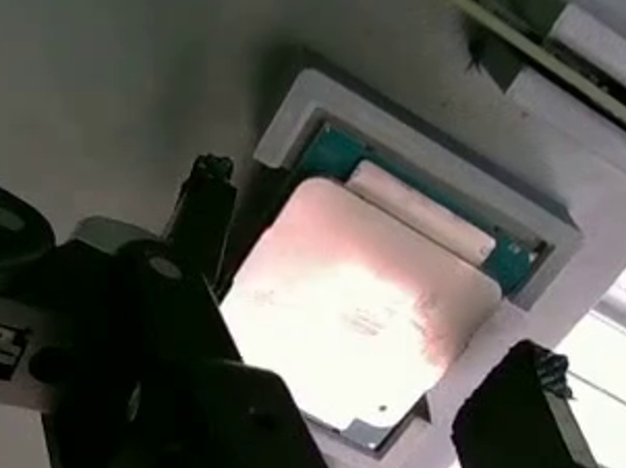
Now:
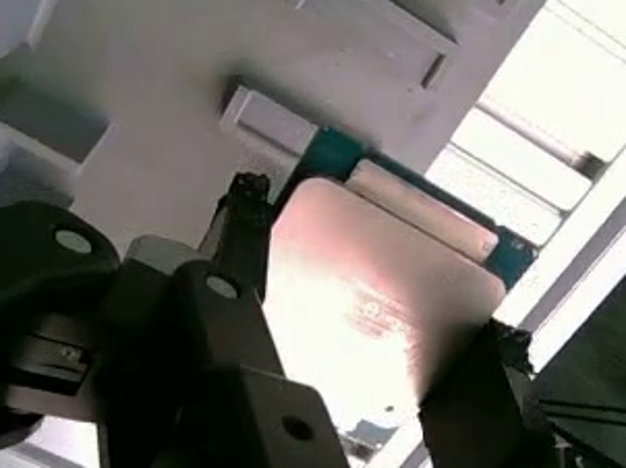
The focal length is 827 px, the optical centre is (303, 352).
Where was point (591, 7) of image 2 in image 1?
out of view
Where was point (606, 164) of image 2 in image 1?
out of view
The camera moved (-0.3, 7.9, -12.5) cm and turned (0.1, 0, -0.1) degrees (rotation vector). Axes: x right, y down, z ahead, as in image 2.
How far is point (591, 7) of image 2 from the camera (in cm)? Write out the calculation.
In image 1: out of view, so can't triangulate
Estimated depth ≈ 27.9 cm
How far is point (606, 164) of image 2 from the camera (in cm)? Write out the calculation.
In image 1: out of view, so can't triangulate
Estimated depth ≈ 30.9 cm
